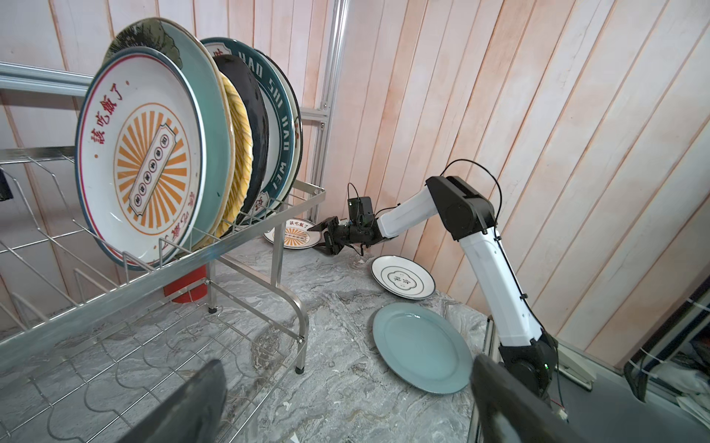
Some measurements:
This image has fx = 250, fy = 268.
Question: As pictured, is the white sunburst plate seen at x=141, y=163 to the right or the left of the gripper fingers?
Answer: left

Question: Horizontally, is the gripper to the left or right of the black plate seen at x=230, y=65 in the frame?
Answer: right

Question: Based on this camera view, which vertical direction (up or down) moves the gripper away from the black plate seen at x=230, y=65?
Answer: down

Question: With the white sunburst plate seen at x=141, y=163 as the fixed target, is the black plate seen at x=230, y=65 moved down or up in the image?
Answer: down

